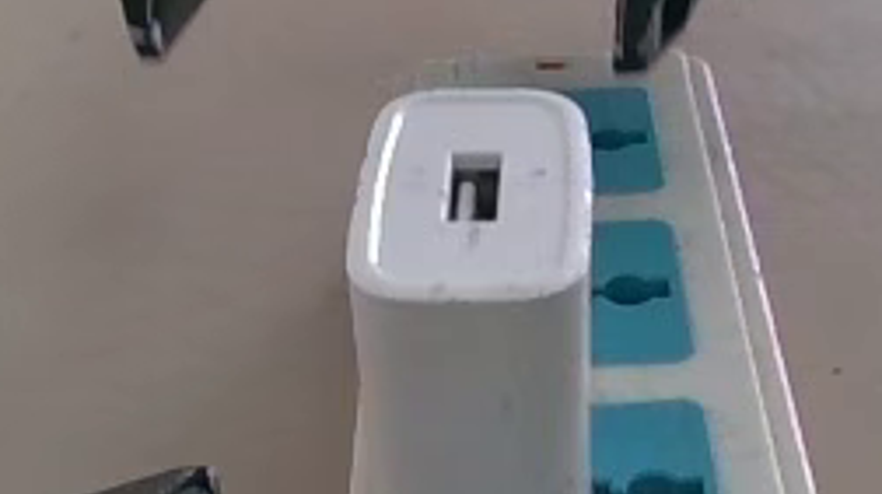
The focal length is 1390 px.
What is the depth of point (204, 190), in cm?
28.3
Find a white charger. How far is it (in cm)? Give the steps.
Location: (470, 236)
Opposite edges: (358, 359), (586, 359)
Size in the image = 586 − 358 = 228 px
Actual size ≈ 2.2 cm
Depth = focal length × actual size ÷ size in the image = 1390 × 2.2 ÷ 228 = 13.4 cm
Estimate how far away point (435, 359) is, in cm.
13.1
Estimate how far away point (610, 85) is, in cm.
24.2
